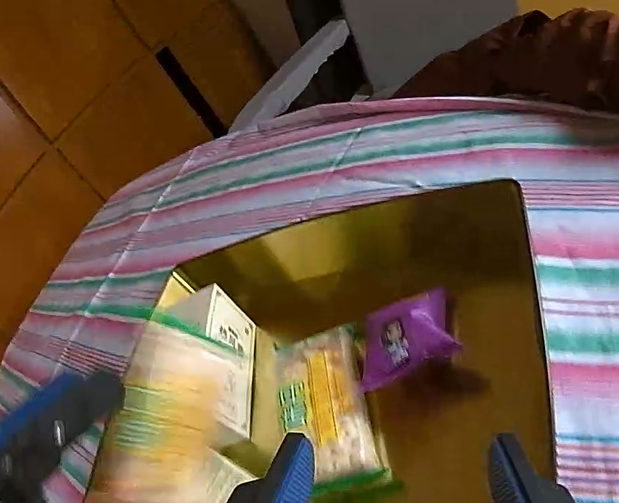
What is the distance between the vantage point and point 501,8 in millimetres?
720

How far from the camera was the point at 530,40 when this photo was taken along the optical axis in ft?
1.152

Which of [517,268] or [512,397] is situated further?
[517,268]

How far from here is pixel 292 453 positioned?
4.04 inches

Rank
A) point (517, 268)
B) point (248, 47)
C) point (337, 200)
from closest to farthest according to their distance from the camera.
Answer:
point (517, 268) < point (337, 200) < point (248, 47)

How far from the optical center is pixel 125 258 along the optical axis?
0.591m

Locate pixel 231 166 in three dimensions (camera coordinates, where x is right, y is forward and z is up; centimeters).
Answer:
(-10.6, 58.1, 11.3)

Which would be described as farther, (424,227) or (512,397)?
(424,227)

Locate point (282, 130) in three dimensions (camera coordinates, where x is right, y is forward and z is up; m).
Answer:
(-0.039, 0.574, 0.159)

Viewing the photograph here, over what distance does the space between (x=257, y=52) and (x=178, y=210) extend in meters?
1.007

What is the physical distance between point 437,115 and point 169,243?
337 millimetres

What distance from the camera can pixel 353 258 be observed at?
0.309 meters

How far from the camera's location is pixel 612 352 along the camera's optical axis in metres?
0.182

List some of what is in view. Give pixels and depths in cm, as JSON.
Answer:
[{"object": "box", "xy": [482, 267], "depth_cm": 26.1}, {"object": "purple packet", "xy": [402, 343], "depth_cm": 21.8}]

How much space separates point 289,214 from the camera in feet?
1.379

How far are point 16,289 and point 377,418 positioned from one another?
0.894 meters

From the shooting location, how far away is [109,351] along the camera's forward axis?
1.484 feet

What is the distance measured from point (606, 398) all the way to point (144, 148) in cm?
114.4
